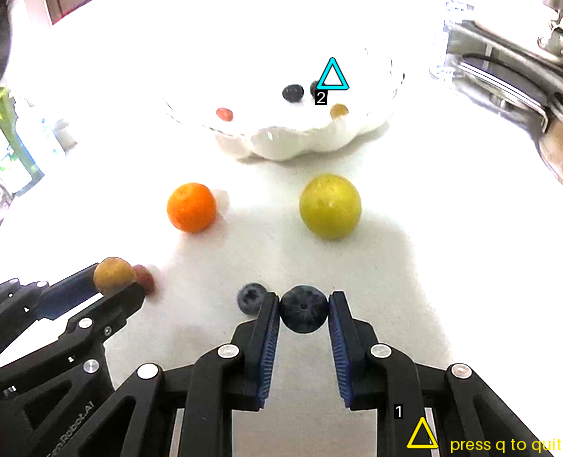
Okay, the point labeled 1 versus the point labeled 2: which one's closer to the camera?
The point labeled 1 is in front.

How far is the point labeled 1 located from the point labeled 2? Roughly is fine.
16 in

